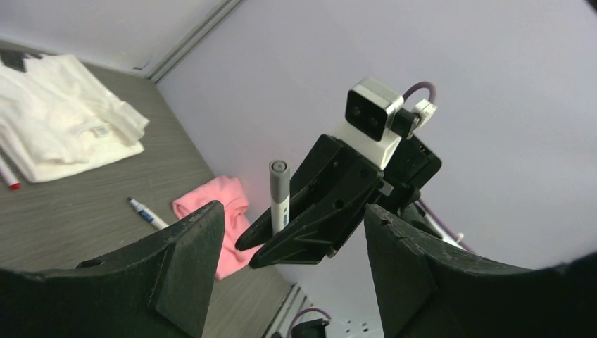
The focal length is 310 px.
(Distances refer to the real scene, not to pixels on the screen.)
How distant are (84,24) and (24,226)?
454 mm

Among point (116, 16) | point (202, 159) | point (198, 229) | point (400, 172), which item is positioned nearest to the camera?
point (198, 229)

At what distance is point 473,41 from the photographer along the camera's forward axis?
2.259 feet

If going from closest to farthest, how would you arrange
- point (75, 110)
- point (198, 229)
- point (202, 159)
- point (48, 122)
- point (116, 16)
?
point (198, 229)
point (48, 122)
point (75, 110)
point (116, 16)
point (202, 159)

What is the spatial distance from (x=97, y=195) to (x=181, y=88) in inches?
18.84

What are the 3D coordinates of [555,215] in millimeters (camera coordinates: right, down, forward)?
(586, 102, 684)

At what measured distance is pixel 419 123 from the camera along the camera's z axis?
25.4 cm

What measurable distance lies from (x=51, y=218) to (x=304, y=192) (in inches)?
14.89

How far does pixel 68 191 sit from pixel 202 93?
0.489 m

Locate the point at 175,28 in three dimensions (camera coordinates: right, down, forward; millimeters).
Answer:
(-320, -371, 787)

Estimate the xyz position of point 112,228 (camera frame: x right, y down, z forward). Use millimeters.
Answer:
(-294, 91, 479)

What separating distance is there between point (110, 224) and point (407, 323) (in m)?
0.511

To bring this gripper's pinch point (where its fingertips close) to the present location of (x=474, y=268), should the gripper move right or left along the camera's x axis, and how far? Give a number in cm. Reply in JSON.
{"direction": "right", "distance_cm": 4.2}

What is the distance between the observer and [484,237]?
2.381 ft

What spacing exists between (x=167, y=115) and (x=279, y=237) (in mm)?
713

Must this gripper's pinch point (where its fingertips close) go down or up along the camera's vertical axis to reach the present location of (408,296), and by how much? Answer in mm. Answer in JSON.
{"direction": "down", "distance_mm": 19}

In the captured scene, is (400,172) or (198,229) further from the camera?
(400,172)

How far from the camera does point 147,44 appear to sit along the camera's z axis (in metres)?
0.775

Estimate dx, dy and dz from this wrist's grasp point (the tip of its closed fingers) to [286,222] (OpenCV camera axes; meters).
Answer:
(-0.006, 0.019, 0.072)

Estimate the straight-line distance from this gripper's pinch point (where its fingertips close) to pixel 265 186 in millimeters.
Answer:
707

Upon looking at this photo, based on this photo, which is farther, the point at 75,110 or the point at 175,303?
the point at 75,110

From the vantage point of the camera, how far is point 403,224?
11.1 cm

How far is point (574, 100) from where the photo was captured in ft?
2.144

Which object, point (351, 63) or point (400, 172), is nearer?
point (400, 172)

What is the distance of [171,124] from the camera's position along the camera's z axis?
0.809 metres

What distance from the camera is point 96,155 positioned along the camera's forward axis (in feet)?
1.705

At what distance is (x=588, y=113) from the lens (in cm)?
65.0
